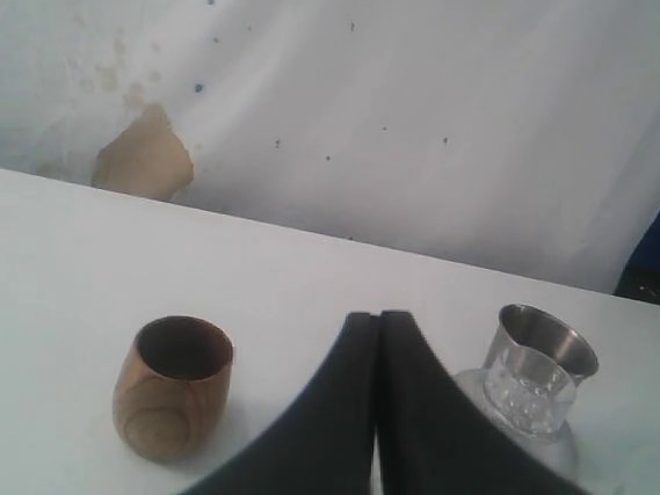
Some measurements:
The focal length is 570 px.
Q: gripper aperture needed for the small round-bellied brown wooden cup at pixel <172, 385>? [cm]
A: About 7.7 cm.
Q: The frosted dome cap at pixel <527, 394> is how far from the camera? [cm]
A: About 45.5 cm.
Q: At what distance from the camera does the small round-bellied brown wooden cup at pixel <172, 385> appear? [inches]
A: About 14.3 in.
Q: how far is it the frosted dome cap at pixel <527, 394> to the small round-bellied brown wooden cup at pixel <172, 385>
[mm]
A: About 268 mm.
